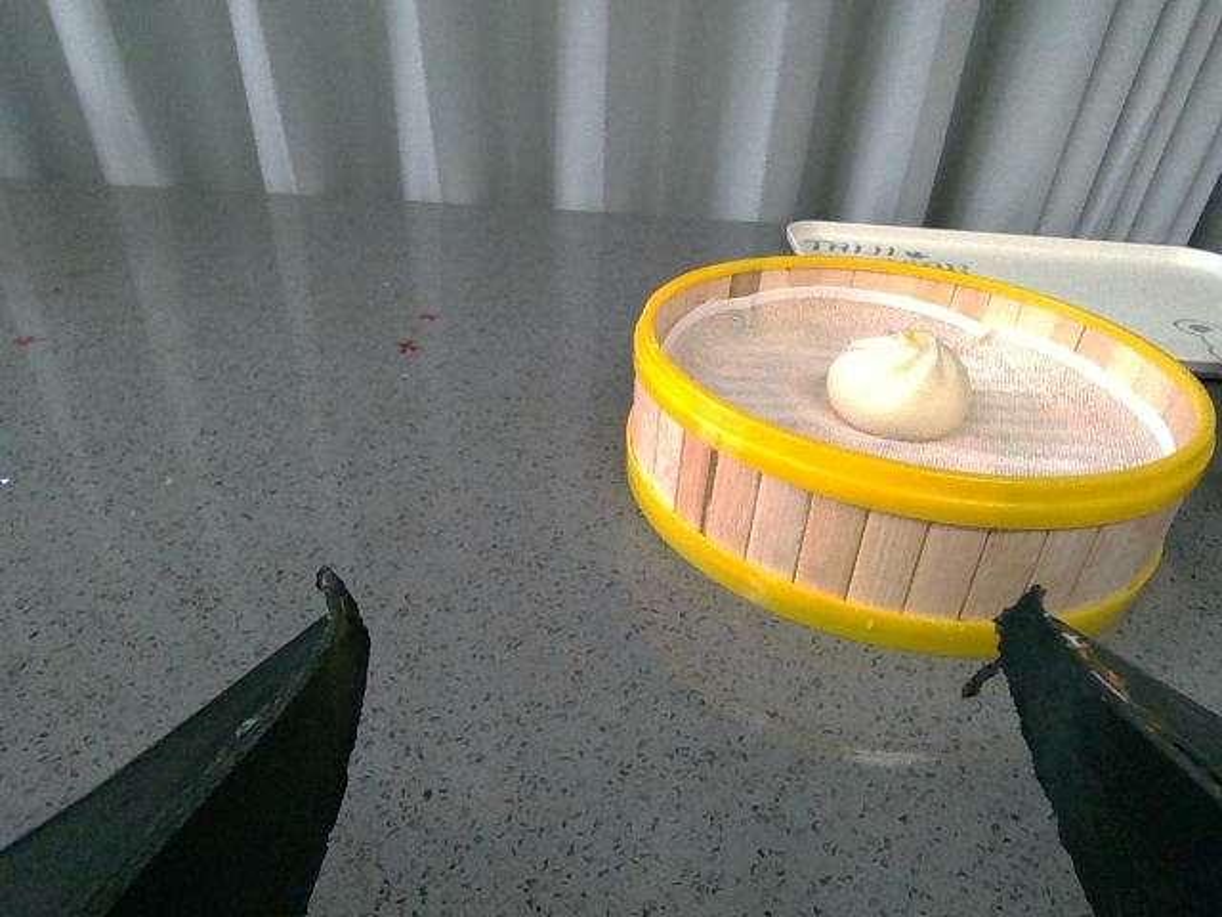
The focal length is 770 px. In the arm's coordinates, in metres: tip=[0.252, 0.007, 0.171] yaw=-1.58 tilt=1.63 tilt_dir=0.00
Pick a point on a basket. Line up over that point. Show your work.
Basket: pixel (919, 497)
Where the gripper would land: below the picture
Offset right in the picture ≈ 0.081 m
Offset up in the picture ≈ 0.111 m
Picture right, in the arm's axes = (cos(yaw), sin(yaw)) = (cos(-1.58), sin(-1.58)) = (-0.009, -1.000)
Picture up, in the arm's axes = (-sin(yaw), cos(yaw)) = (1.000, -0.009)
Move = offset right · picture right + offset up · picture up = 0.081 · (-0.009, -1.000) + 0.111 · (1.000, -0.009) = (0.110, -0.082) m
Target = tip + move = (0.252, 0.007) + (0.110, -0.082) = (0.362, -0.075) m
Length of the move = √(0.110² + (-0.082)²) = 0.137 m
Lined up before moving (within 0.02 m)? 0.137 ≥ 0.02, so no
